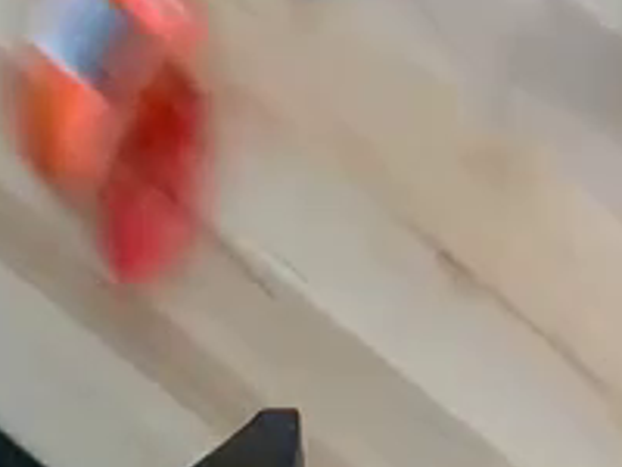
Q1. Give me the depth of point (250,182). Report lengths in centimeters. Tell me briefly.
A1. From the lens, point (250,182) is about 35.4 cm away.

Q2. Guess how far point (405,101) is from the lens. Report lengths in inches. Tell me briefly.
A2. Point (405,101) is at a depth of 12.8 in.

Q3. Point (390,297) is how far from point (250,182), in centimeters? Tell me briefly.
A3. Point (390,297) lies at a distance from point (250,182) of about 6.3 cm.

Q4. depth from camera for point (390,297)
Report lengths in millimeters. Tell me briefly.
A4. The camera sees point (390,297) at a depth of 343 mm.

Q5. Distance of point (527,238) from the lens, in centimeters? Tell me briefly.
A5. The depth of point (527,238) is 31.8 cm.

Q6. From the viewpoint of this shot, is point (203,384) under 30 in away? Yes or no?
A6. yes

